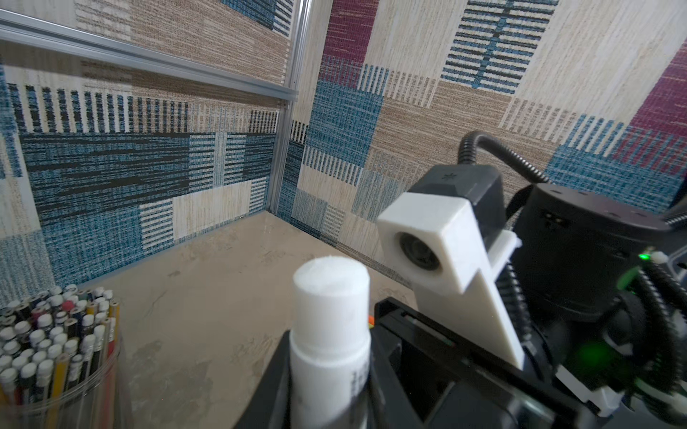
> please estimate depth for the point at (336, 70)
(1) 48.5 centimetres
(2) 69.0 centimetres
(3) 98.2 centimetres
2
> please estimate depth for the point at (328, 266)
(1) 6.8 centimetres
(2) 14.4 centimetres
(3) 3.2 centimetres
1
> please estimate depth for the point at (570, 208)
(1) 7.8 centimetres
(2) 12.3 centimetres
2
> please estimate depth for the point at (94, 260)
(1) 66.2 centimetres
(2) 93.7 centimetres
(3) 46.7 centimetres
3
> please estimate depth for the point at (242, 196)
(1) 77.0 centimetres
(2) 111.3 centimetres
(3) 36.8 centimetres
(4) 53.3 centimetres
1
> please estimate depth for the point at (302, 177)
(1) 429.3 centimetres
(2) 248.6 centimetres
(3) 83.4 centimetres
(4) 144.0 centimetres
3
